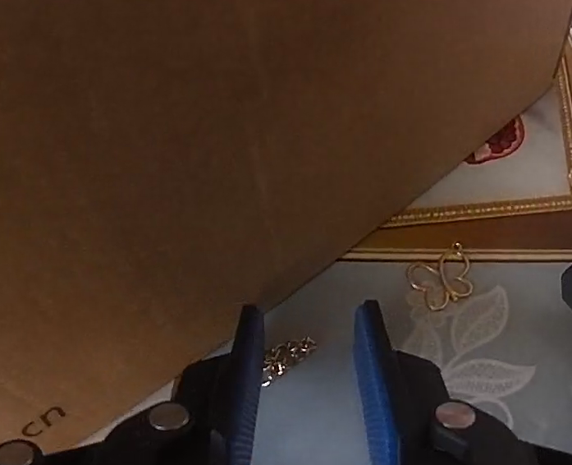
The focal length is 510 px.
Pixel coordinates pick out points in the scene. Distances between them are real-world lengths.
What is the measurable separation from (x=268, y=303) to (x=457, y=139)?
0.244 feet

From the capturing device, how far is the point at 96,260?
8.3 centimetres

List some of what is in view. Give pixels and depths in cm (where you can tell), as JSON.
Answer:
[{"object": "torn-topped cardboard box", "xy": [105, 108], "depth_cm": 6.4}, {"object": "silver chain", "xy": [290, 359]}]

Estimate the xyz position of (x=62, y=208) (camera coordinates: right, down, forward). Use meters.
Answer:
(-0.033, -0.003, 0.071)

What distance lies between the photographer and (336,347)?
0.13 metres

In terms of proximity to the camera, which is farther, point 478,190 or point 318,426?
point 478,190

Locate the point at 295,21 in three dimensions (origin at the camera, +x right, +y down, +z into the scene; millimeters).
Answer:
(1, -33, 76)

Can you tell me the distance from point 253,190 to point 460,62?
0.212 ft

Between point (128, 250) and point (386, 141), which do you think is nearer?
point (128, 250)

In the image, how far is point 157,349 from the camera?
0.373ft

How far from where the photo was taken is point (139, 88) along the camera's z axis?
66 millimetres

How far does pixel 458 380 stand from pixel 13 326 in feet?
0.34

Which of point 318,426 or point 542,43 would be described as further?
point 542,43

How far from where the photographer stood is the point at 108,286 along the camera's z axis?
89mm

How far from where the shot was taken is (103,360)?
0.10m

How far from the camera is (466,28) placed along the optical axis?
109mm

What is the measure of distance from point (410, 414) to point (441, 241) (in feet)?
0.24

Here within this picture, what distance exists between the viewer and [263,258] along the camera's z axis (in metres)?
0.12
